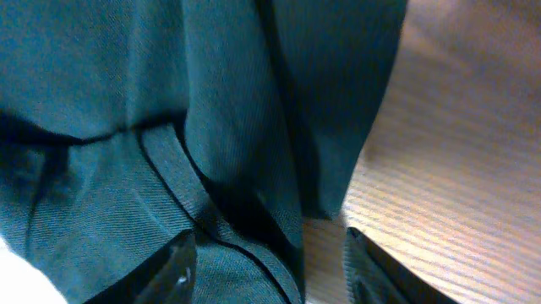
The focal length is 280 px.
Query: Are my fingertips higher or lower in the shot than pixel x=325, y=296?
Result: In the shot, the fingertips appear higher than pixel x=325, y=296.
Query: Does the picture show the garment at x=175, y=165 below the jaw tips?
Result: No.
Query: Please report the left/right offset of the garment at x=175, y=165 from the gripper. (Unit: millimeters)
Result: Looks like 38 mm to the left.
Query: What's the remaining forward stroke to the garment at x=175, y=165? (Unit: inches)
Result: I'd say 1.1 in.
